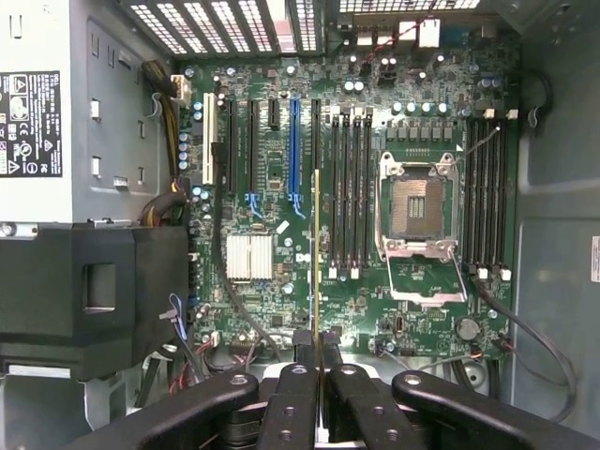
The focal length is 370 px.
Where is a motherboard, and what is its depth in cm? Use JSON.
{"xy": [400, 136], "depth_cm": 34.2}
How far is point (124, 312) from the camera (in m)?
0.249
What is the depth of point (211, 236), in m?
0.367
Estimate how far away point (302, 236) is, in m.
0.359
